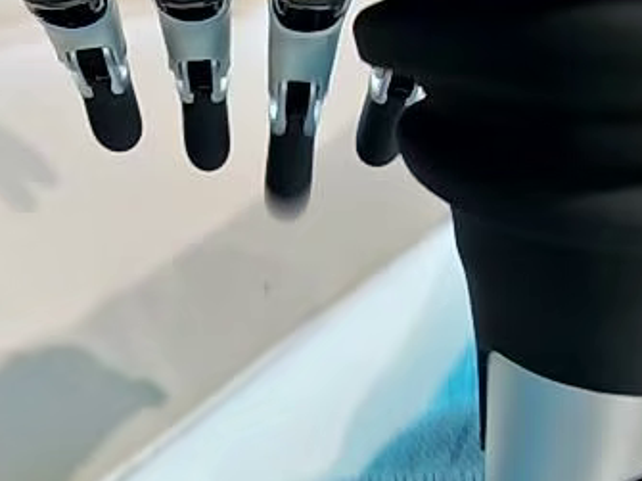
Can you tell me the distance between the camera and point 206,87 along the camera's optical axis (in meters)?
0.17

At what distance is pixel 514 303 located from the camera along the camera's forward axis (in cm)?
6.4

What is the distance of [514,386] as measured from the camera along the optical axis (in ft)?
0.23

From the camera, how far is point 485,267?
2.56 inches

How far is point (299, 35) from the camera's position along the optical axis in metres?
0.15

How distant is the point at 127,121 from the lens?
0.17m

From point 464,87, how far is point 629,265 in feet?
0.07

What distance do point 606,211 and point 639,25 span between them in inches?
0.57

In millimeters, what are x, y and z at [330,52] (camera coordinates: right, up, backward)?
(2, 48, -158)

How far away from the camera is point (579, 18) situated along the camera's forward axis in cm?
4.7

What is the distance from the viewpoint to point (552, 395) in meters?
0.07

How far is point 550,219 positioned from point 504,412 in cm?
2.8

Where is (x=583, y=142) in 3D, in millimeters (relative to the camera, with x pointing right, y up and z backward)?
(21, 8, -52)

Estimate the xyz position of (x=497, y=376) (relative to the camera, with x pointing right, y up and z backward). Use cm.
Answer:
(2.0, -1.6, -7.1)

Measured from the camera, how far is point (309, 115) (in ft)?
0.56

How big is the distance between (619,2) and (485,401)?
0.05 m
